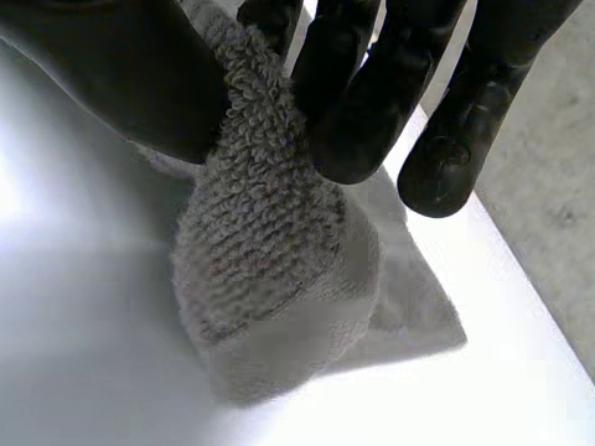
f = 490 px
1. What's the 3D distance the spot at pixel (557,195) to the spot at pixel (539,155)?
0.053 meters.
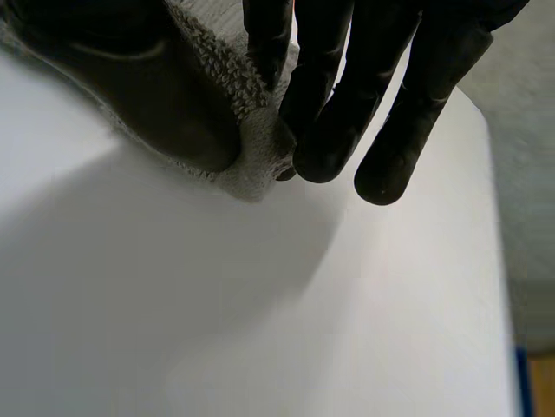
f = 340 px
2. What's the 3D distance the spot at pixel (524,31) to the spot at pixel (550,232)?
0.367 meters.
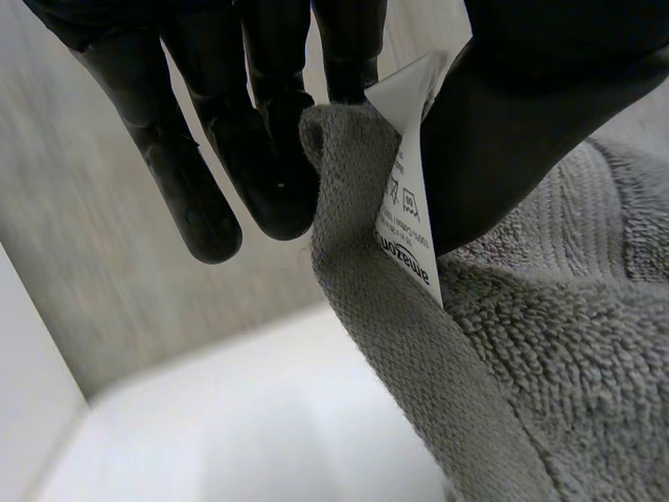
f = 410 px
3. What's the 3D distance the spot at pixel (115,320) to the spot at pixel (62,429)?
0.140 meters.
